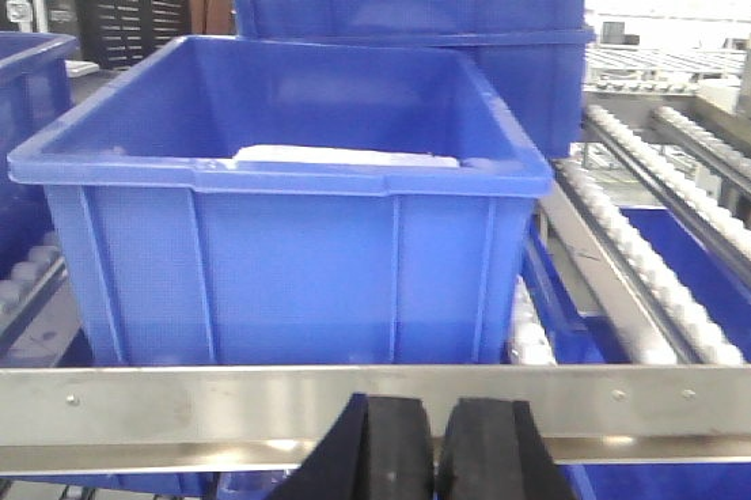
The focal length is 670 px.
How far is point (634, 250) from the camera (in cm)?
75.3
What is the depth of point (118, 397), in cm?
45.7
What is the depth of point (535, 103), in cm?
90.9
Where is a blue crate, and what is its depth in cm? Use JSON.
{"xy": [285, 204], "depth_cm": 45.2}
